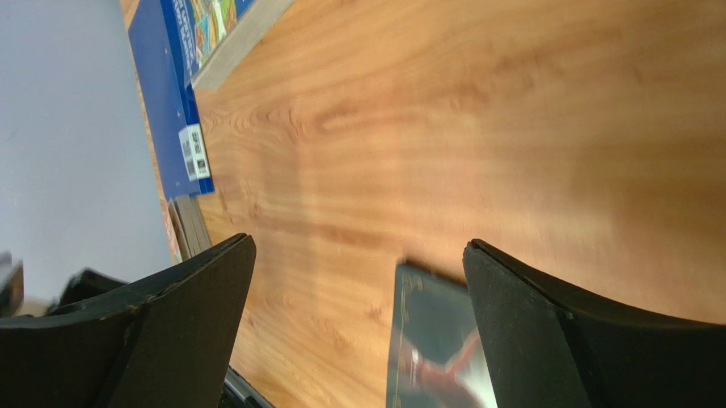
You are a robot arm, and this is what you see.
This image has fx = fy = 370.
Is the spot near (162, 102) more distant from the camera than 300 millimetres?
Yes
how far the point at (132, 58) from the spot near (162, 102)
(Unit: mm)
~257 millimetres
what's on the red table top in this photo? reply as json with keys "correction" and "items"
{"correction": "the table top isn't red, it's a light brown wood colour", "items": ["blue book-like items at the upper left", "a dark flat item with a reddish shape on it near the bottom"]}
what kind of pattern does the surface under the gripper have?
wavy wood grain
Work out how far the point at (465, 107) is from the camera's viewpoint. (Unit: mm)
~203 millimetres
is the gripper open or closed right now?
the gripper is open, with a clear gap between its two black fingers.
